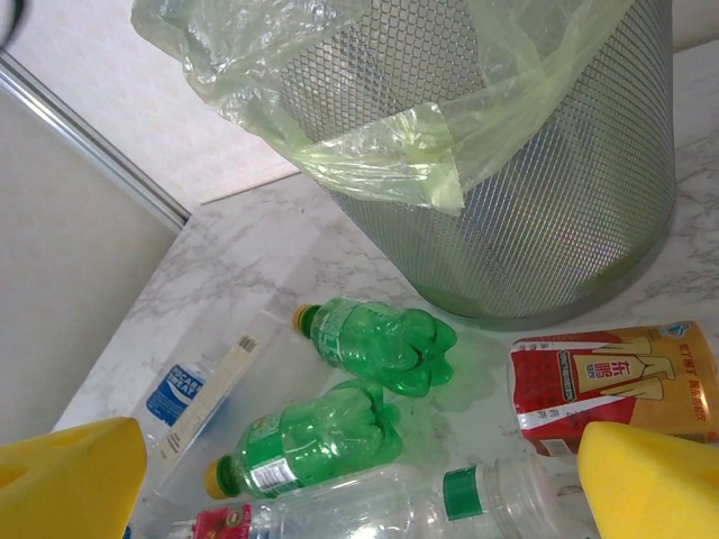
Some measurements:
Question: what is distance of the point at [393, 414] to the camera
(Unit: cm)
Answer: 31.6

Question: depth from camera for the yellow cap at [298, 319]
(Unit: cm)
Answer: 40.5

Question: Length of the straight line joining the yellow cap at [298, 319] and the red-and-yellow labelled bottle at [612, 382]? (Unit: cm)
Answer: 26.4

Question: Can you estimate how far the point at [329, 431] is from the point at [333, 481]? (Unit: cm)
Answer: 3.1

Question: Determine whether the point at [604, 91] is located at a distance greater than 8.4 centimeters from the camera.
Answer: yes

